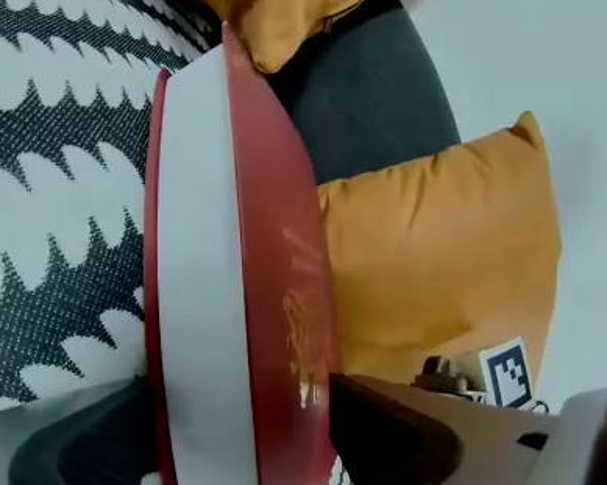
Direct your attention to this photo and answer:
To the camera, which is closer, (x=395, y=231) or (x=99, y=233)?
(x=99, y=233)

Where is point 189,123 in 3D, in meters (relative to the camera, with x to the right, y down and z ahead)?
(-0.044, -0.050, 0.084)

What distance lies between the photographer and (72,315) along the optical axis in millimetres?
52

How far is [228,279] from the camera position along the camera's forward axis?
66mm

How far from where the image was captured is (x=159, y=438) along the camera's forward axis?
0.055 metres

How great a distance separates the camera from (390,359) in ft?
0.889

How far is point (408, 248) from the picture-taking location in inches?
9.47

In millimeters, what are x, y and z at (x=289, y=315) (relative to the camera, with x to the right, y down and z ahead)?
(-5, 30, 93)

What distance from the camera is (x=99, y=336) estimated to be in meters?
0.060

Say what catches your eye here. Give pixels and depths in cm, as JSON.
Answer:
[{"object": "dark red hardback book", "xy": [269, 269], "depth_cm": 8.2}]

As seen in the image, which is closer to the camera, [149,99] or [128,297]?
[128,297]

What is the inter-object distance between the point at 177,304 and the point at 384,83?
382 mm

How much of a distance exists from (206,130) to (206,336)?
74 mm

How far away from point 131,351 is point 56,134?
0.304 ft

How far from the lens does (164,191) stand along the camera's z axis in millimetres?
82

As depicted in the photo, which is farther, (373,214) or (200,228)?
(373,214)

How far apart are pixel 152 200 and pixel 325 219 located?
7.10 inches

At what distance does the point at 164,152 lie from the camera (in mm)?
86
